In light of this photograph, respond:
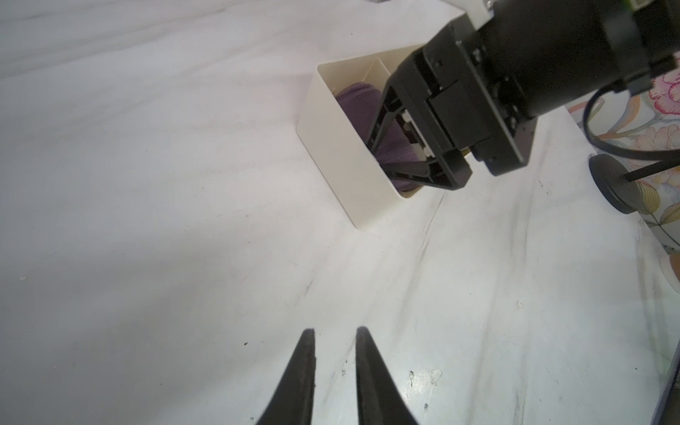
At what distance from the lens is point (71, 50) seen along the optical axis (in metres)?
0.184

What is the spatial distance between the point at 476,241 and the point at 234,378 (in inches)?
10.36

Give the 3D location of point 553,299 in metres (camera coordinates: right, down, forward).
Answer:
(0.261, 0.104, 0.285)

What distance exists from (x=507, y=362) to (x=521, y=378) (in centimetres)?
1.9

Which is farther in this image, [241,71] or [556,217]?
[556,217]

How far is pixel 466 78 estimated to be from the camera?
100 millimetres

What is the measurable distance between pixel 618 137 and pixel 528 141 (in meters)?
0.659

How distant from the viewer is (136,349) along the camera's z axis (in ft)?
0.453

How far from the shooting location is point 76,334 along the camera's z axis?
131mm

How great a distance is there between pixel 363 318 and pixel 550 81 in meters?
0.177

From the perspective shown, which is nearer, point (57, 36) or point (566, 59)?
point (566, 59)

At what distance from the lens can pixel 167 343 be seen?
0.144m

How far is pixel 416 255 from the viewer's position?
234 mm

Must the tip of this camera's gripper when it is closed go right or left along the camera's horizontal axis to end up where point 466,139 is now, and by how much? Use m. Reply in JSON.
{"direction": "right", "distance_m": 0.063}

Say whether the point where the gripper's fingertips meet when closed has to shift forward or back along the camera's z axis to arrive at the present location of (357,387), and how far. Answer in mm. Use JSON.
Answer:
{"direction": "back", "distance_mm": 18}

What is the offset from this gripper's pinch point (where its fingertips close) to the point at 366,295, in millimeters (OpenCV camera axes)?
(26, 19, 106)

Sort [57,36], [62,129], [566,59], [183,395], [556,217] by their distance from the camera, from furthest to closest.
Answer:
[556,217]
[57,36]
[62,129]
[183,395]
[566,59]

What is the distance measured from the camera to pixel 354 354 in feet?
0.592

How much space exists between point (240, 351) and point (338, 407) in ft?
0.254

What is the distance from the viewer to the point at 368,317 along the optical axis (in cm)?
19.5

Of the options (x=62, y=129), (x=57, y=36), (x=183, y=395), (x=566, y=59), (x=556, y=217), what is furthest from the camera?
(x=556, y=217)

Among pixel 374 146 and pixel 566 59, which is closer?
pixel 566 59

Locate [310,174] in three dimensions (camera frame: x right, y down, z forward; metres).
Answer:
(-0.024, -0.029, 0.222)

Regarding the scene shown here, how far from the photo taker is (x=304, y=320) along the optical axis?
176 millimetres

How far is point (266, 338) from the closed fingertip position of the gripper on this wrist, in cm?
9.1

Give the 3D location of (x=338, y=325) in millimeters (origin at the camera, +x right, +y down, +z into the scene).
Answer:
(1, 86, 184)

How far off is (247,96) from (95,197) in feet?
0.454
